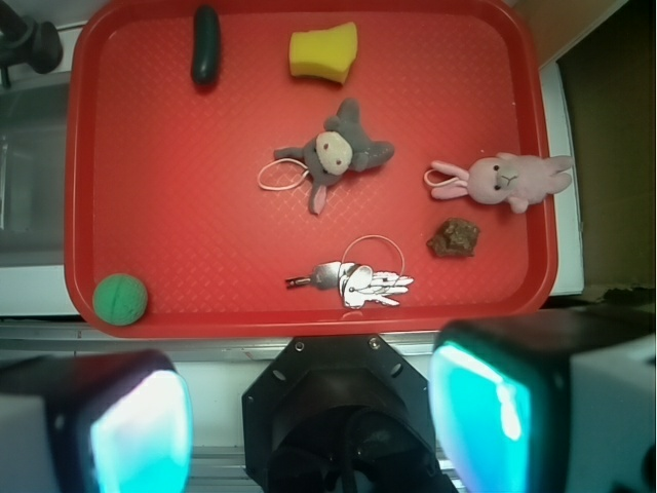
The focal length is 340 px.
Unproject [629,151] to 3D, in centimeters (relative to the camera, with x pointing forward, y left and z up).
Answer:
(24.7, -25.7, 8.1)

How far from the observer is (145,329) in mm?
270

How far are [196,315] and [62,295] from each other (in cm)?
12.6

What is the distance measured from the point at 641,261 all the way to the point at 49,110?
20.79 inches

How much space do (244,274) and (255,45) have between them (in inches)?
8.00

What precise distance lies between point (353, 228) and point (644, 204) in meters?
0.230

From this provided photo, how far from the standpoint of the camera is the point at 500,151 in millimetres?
292

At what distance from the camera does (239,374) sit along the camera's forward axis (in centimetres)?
28.1

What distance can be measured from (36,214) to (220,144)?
180 mm

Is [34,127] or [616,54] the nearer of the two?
[616,54]

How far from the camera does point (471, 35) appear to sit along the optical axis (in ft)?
0.970

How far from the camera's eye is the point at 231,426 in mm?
279

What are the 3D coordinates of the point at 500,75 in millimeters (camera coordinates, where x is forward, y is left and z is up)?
(295, -172, 160)

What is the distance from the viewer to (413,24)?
29.5 cm

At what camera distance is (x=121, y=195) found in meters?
0.286

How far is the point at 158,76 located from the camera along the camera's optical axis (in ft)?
0.960

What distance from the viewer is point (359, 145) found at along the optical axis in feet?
0.857

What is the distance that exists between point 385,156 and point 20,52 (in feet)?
1.115

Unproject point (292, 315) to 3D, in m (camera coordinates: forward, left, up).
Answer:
(0.279, 0.016, -0.053)
